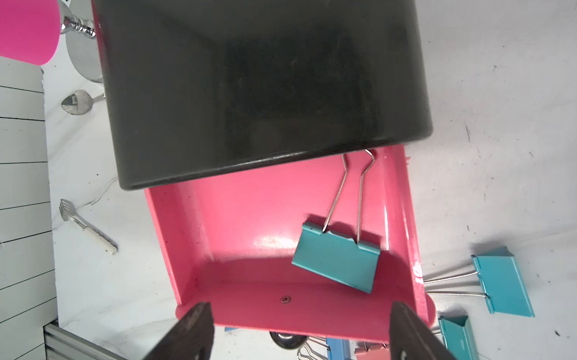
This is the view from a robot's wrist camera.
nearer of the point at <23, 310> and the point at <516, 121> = The point at <516, 121>
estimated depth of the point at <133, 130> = 15.8 cm
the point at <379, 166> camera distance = 14.9 cm
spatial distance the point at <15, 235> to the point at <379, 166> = 69.4 cm
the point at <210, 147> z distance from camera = 13.6 cm
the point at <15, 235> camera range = 52.2 cm
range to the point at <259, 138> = 12.4 cm
